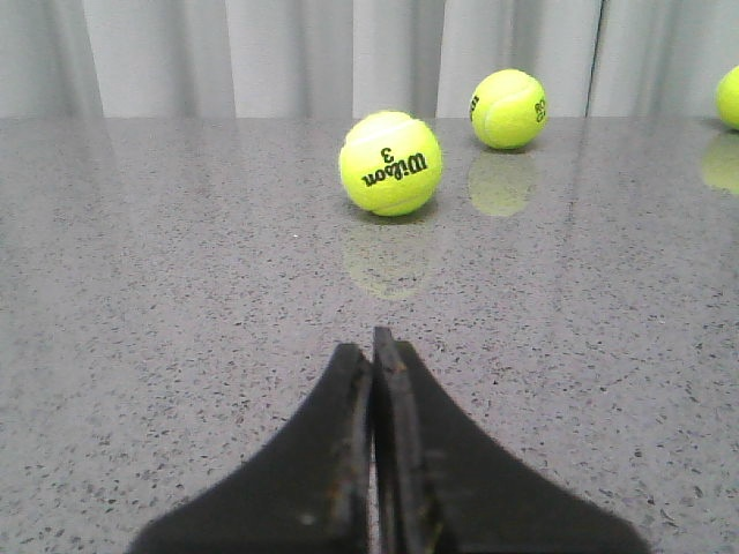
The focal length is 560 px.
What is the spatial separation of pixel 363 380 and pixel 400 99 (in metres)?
0.565

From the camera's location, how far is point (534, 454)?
0.649 ft

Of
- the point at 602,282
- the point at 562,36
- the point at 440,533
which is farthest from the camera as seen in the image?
the point at 562,36

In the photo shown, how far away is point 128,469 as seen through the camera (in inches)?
7.81

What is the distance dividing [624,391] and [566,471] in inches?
2.05

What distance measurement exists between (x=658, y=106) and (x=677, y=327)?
0.462 meters

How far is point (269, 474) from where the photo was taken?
7.0cm

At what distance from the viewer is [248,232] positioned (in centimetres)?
37.8

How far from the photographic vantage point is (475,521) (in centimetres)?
6.0

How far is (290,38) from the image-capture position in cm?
62.7

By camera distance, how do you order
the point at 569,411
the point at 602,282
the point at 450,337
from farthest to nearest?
the point at 602,282 > the point at 450,337 > the point at 569,411

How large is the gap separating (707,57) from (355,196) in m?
0.471

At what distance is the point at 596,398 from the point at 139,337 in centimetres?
20.5

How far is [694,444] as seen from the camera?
199mm

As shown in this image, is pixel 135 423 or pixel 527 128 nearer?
pixel 135 423

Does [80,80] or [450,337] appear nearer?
[450,337]

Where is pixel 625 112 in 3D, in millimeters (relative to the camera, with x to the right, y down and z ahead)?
(280, -153, 628)

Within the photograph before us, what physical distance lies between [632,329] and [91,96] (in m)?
0.657

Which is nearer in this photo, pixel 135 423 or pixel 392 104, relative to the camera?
pixel 135 423

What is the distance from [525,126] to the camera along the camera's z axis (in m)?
0.499

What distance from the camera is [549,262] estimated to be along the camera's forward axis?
326 mm

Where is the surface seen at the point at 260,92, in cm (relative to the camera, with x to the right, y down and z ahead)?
(-12.7, -18.3, 65.6)

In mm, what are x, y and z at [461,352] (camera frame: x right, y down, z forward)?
(40, 45, 251)
